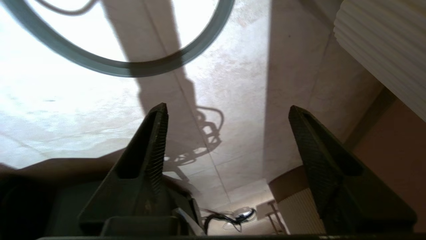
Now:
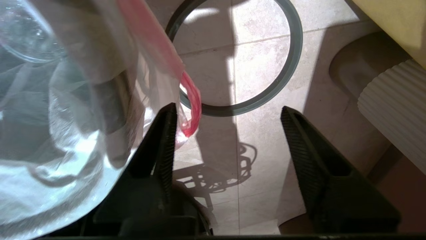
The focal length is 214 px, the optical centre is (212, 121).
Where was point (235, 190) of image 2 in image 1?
[208, 159]
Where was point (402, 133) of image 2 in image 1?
[399, 67]
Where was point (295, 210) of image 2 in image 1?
[283, 167]
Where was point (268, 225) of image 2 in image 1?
[256, 185]
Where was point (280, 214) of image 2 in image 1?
[267, 173]
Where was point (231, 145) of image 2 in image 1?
[183, 111]
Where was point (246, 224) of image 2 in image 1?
[232, 188]
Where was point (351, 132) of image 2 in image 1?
[337, 75]
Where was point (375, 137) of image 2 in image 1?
[367, 78]
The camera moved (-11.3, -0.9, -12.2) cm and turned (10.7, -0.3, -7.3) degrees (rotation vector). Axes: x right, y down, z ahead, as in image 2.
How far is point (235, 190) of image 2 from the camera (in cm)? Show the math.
In image 1: (208, 159)
Lens distortion: small
With the camera's turn undone = (208, 159) rotated by (-10.7, 0.3, 7.3) degrees = (201, 201)
Disparity in x = 201 − 235 = -34 px
Pixels from centre = 201 − 212 = -11 px
Depth = (focal length × move right − pixels from centre × move ahead) ÷ disparity = (214 × (-11.3) − (-11) × (-12.2)) ÷ (-34) = (-2418.2 − 134.2) ÷ (-34) = -2552.4 ÷ (-34) = 75.1 cm
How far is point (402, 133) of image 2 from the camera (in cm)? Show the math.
In image 1: (399, 67)
Lens distortion: too large to triangulate
Depth ≈ 32.6 cm
